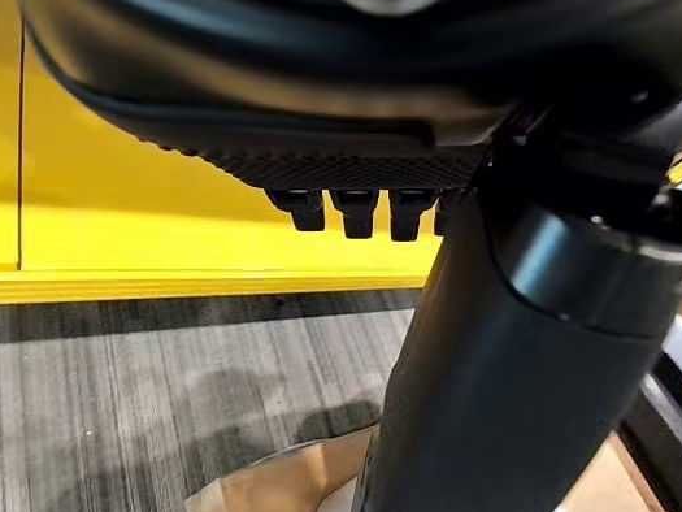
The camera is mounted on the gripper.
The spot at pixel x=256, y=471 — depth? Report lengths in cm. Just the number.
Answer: 43.6
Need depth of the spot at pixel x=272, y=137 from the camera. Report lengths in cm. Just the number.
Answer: 6.6
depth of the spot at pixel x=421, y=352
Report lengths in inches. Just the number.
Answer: 3.5
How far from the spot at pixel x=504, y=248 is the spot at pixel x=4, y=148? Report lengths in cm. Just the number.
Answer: 58.6
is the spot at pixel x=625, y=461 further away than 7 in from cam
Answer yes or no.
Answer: yes
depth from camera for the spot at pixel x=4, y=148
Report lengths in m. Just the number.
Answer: 0.480
